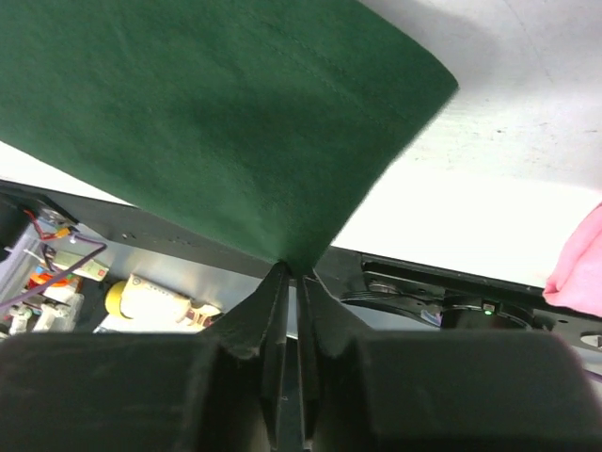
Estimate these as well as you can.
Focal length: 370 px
> Point to the green cloth, then give the depth in inches.
(x=217, y=113), 5.9 in
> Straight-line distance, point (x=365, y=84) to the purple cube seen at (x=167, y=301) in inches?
This image doesn't seem to have a purple cube in it.
